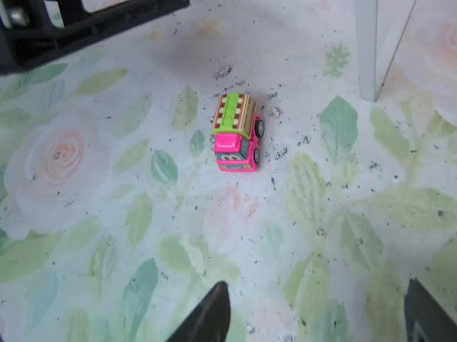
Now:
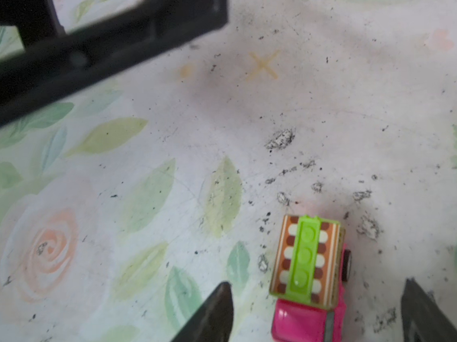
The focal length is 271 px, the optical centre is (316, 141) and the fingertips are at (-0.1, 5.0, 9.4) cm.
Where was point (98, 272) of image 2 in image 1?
[102, 161]
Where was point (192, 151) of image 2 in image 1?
[163, 84]
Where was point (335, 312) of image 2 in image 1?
[249, 141]
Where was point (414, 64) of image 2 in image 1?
[307, 20]
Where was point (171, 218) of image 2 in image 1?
[151, 124]
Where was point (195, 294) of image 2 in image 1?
[170, 161]
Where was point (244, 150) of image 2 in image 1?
[199, 80]
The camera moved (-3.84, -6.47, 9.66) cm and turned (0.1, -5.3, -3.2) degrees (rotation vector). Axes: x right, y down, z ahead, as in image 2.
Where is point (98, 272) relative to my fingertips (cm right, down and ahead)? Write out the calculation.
Match in image 1: (102, 161)
Lens distortion: small
Corrected for the turn = (102, 161) rotated by (-0.1, 5.3, 3.2) degrees = (139, 150)
Parallax in y = 150 − 272 = -122 px
Pixels from centre = 150 − 141 = 9 px
Depth = (focal length × move down − pixels from centre × move ahead) / parallax = (271 × (-6.47) − 9 × 9.66) / (-122) = (-1753.37 − 86.94) / (-122) = -1840.31 / (-122) = 15.1 cm
Right of the camera ≈ -12.2 cm
Down from the camera ≈ 6.8 cm
From the fingertips = (right, down, depth) − fingertips = (-12.2, 6.8, 15.1) − (-0.1, 5.0, 9.4) = (-12.1, 1.8, 5.7) cm
Would closing now pinch that exact spot? no
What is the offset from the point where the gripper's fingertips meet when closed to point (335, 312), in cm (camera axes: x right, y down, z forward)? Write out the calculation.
Match in image 1: (249, 141)
Lens distortion: small
Corrected for the turn = (249, 141) rotated by (-0.1, 5.3, 3.2) degrees = (275, 138)
Parallax in y = 138 − 312 = -174 px
Pixels from centre = 138 − 141 = -3 px
Depth = (focal length × move down − pixels from centre × move ahead) / parallax = (271 × (-6.47) − (-3) × 9.66) / (-174) = (-1753.37 − (-28.98)) / (-174) = -1724.39 / (-174) = 9.9 cm
Right of the camera ≈ 0.7 cm
Down from the camera ≈ 5.8 cm
From the fingertips = (right, down, depth) − fingertips = (0.7, 5.8, 9.9) − (-0.1, 5.0, 9.4) = (0.8, 0.8, 0.5) cm
Would closing now pinch that exact spot? yes
